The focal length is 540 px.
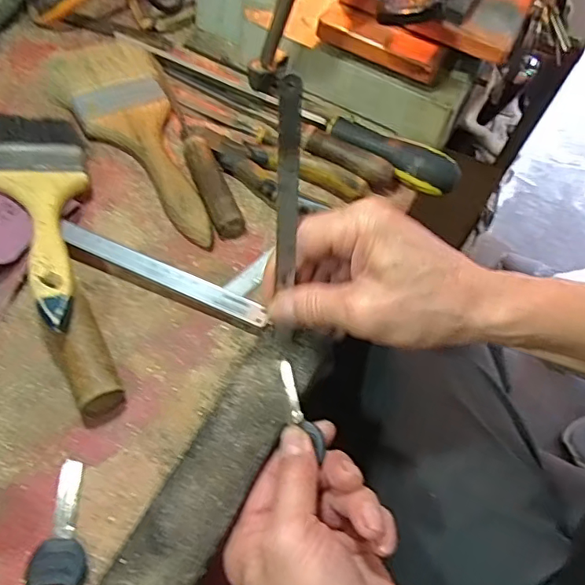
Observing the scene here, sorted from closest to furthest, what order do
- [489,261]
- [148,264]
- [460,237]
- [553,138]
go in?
[148,264]
[460,237]
[489,261]
[553,138]

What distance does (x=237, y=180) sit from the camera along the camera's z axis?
418 millimetres

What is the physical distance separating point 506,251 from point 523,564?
3.326 ft

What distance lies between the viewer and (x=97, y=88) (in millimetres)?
438

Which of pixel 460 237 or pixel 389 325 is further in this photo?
pixel 460 237

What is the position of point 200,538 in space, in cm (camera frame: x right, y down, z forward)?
(-4.7, 12.7, 27.9)

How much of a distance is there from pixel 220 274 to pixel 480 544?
246 mm

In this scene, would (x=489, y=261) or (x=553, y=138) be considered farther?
(x=553, y=138)

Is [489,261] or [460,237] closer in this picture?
[460,237]

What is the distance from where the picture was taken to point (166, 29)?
1.639 ft

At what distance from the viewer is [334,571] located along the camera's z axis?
0.24 m

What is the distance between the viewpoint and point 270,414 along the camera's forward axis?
316 mm

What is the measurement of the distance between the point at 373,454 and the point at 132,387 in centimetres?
18.3

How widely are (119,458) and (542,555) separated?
10.87 inches

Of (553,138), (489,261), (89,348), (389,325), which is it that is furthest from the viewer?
(553,138)

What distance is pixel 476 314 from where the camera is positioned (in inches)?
11.23

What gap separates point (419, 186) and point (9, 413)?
0.32 m

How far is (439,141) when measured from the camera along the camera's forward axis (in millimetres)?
439

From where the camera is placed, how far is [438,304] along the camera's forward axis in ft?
0.92

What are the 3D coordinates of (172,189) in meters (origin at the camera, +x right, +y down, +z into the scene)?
(-0.087, -0.074, 0.392)

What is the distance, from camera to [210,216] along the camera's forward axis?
0.38 m

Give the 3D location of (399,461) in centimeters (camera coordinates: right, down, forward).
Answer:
(7.6, 12.0, 38.3)

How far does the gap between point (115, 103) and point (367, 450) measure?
1.100ft
